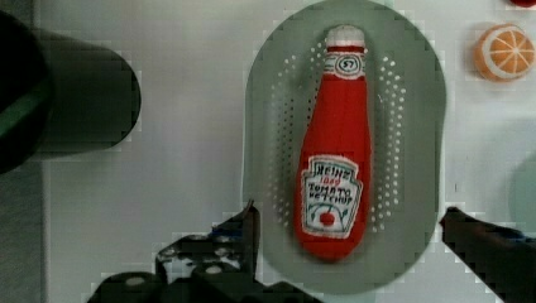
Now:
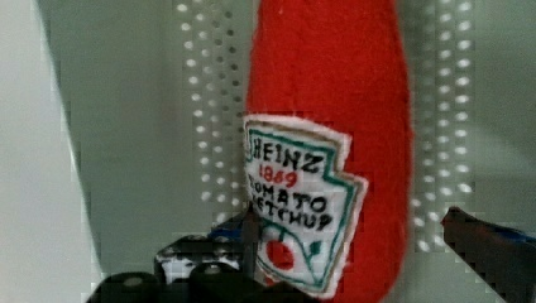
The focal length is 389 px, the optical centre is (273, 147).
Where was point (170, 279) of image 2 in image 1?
on the gripper
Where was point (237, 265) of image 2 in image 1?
on the gripper
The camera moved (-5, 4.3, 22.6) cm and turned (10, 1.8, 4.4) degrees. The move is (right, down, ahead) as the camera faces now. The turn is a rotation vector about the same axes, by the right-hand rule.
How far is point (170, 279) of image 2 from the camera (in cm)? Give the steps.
In image 1: it moves with the camera, so can't triangulate
Depth ≈ 10.8 cm
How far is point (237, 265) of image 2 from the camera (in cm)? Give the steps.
In image 1: it moves with the camera, so can't triangulate
Depth ≈ 10.9 cm
